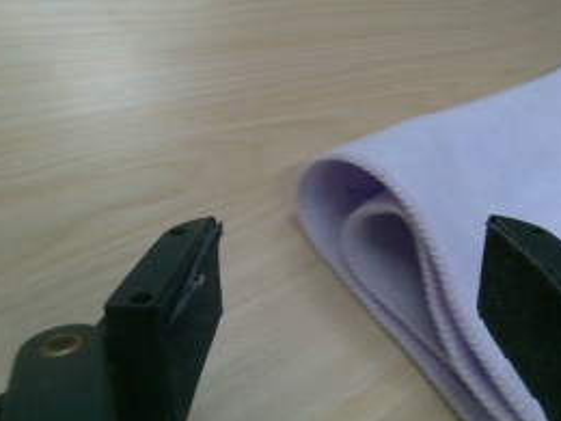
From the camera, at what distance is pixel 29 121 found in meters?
0.188

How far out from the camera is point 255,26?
0.280m

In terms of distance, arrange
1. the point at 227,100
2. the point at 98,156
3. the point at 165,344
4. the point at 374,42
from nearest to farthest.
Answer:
1. the point at 165,344
2. the point at 98,156
3. the point at 227,100
4. the point at 374,42

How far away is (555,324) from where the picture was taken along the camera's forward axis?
73 millimetres

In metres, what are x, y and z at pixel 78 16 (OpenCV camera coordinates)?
(-0.101, -0.097, 0.241)

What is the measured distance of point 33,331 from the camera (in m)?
0.138

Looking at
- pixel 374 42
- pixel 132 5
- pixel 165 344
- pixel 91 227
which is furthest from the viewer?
pixel 374 42

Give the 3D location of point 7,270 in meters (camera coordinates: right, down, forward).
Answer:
(-0.084, 0.019, 0.147)

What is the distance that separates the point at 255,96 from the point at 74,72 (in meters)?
0.082

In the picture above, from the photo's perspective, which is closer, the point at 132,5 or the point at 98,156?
the point at 98,156

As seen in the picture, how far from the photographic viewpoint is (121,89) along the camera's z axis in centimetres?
21.4

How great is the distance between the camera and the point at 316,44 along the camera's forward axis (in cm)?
28.6

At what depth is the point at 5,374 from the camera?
129 mm

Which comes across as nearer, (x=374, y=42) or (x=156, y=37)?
(x=156, y=37)

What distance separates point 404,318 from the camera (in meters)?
0.165

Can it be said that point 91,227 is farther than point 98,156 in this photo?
No

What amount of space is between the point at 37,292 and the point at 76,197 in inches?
1.55

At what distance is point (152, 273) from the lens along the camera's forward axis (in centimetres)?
7.8

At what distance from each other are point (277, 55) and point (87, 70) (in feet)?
0.333

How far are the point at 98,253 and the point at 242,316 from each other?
0.052 meters

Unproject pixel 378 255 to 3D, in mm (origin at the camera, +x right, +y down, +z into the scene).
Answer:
(38, 18, 179)

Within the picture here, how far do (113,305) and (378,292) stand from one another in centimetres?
12.0

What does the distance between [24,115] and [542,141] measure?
252mm
